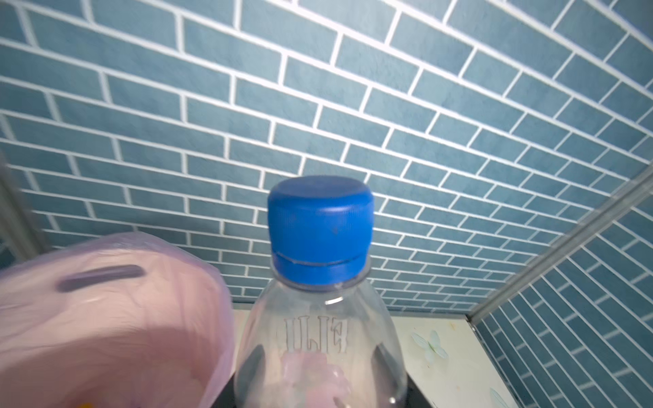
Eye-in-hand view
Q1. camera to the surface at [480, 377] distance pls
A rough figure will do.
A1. approximately 68 centimetres

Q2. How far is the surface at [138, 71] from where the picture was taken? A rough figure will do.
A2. approximately 29 centimetres

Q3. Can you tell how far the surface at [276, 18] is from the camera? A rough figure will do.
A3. approximately 28 centimetres

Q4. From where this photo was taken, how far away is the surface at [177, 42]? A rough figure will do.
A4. approximately 28 centimetres

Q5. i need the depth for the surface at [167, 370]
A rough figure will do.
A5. approximately 46 centimetres

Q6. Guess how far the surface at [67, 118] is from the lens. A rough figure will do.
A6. approximately 32 centimetres

